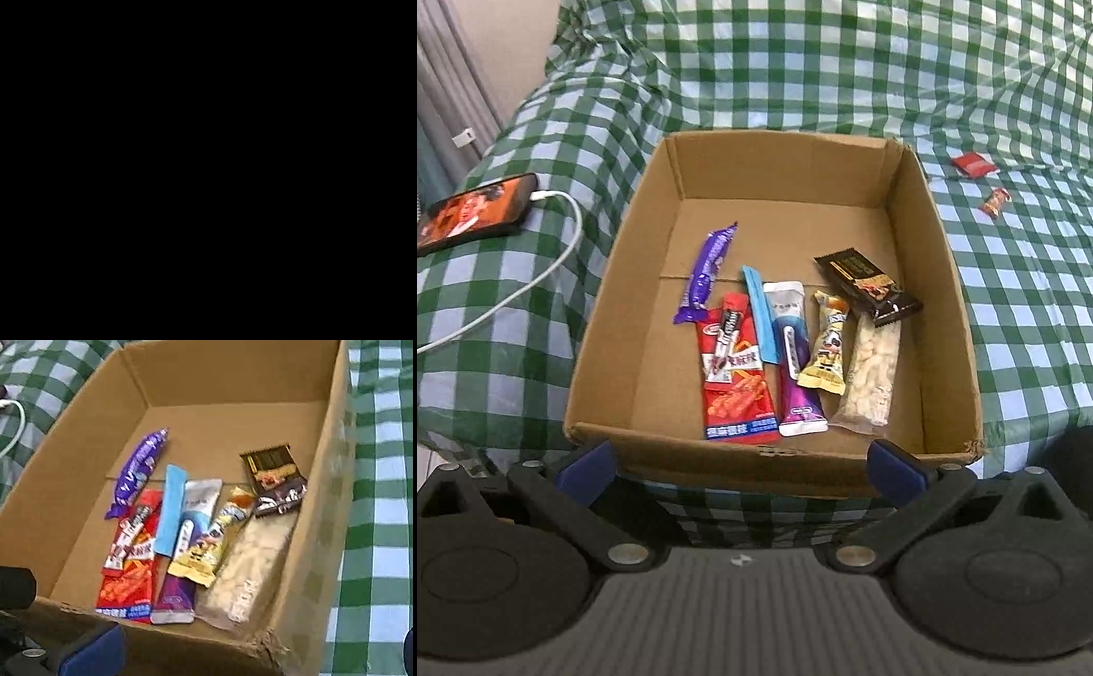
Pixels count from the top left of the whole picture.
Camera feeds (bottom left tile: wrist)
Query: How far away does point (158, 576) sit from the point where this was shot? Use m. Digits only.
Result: 0.384
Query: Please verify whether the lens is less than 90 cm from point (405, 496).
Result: Yes
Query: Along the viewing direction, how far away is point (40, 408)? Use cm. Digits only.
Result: 50.7
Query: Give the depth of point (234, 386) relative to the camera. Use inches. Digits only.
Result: 19.8
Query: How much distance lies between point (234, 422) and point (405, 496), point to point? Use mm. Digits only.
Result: 215
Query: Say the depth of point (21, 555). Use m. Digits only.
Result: 0.388
